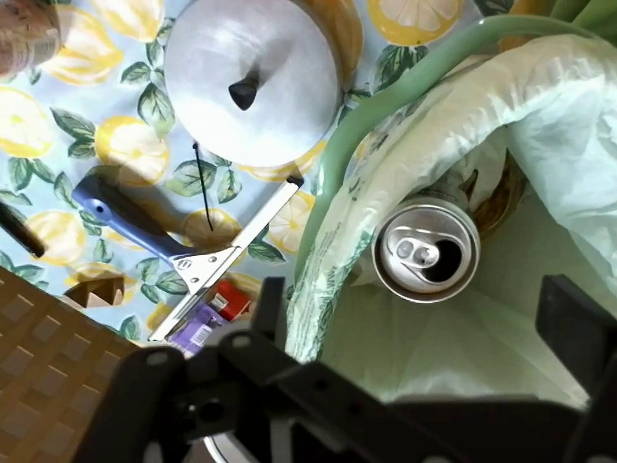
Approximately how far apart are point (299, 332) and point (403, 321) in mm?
124

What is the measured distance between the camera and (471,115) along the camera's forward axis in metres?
0.218

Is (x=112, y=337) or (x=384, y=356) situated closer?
(x=384, y=356)

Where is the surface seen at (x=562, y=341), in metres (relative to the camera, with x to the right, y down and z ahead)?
(0.078, 0.034, 0.141)

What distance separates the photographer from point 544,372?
0.297 meters

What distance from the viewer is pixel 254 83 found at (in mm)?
385

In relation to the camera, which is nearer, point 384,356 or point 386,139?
point 386,139

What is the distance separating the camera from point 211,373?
0.365ft

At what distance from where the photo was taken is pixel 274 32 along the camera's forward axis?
382 mm

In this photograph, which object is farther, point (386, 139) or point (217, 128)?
point (217, 128)

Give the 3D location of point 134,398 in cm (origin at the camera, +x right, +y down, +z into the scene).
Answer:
(-3.5, 3.3, 9.5)

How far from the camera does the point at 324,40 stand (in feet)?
1.251

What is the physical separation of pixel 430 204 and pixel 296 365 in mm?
161

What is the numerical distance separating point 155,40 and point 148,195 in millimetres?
155

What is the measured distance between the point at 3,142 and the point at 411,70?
0.413 m

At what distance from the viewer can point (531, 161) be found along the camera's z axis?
0.277 meters

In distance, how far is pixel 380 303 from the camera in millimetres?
400
